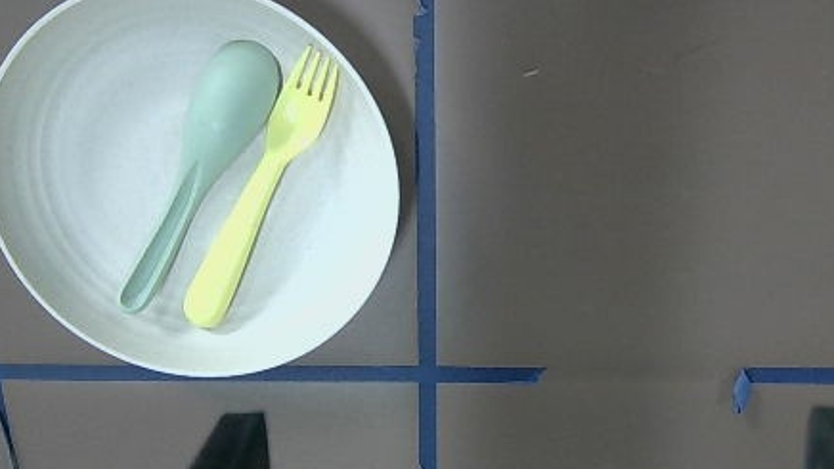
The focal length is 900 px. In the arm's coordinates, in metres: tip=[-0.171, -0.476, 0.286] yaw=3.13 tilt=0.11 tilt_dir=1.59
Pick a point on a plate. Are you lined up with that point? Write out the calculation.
Plate: pixel (73, 177)
Going straight down, the gripper lands at: (504, 104)
Gap right in the picture ≈ -0.213 m
Gap up in the picture ≈ -0.031 m
Picture right, in the arm's axes = (cos(yaw), sin(yaw)) = (cos(3.13), sin(3.13)) = (-1.000, 0.012)
Picture up, in the arm's axes = (-sin(yaw), cos(yaw)) = (-0.012, -1.000)
Move = gap right × picture right + gap up × picture up = -0.213 × (-1.000, 0.012) + (-0.031) × (-0.012, -1.000) = (0.213, 0.028) m
Target = tip + move = (-0.171, -0.476) + (0.213, 0.028) = (0.042, -0.448) m
Length of the move = √(0.213² + 0.028²) = 0.215 m
Lined up (within 0.02 m)? 0.215 ≥ 0.02, so no
